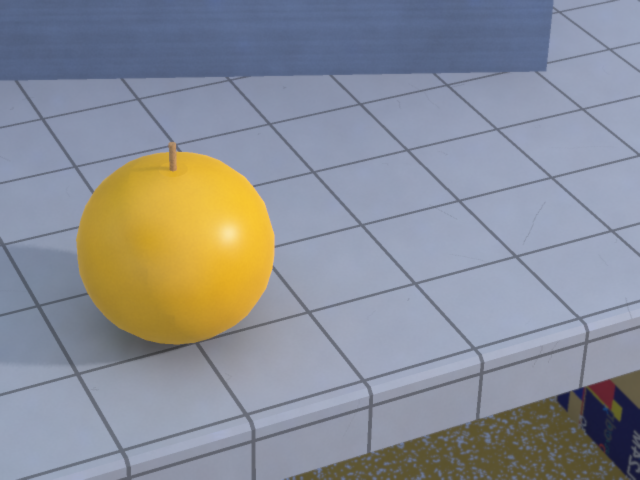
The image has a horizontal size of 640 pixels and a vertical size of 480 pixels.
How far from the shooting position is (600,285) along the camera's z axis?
62.8cm

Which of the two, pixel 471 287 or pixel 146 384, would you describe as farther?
pixel 471 287

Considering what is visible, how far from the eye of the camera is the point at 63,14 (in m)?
0.74

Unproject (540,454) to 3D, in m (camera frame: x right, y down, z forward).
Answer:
(0.224, 0.218, 1.687)

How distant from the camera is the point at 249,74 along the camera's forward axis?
76.2cm

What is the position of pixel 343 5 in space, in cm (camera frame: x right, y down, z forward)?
(1.1, -10.5, 74.6)

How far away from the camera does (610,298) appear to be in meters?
0.62

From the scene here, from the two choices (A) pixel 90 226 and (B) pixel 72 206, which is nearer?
(A) pixel 90 226

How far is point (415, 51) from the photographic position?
762mm

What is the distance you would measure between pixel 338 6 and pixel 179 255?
0.23 meters

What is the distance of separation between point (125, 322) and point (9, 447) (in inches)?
2.30

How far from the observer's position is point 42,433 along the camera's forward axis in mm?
551

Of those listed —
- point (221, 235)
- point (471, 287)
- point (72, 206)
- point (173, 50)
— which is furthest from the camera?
point (173, 50)

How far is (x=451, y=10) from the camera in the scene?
0.75 m

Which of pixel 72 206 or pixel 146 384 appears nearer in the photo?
pixel 146 384

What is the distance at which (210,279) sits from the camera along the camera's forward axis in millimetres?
557

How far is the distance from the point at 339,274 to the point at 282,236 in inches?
1.33

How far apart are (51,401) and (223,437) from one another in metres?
0.06

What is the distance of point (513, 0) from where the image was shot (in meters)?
0.75

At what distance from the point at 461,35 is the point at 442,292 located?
0.18 m

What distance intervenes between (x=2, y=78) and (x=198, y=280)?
241mm

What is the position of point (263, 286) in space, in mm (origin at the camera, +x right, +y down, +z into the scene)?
(-20, 16, 580)

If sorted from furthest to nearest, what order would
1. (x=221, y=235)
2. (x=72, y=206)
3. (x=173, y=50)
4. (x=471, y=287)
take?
1. (x=173, y=50)
2. (x=72, y=206)
3. (x=471, y=287)
4. (x=221, y=235)
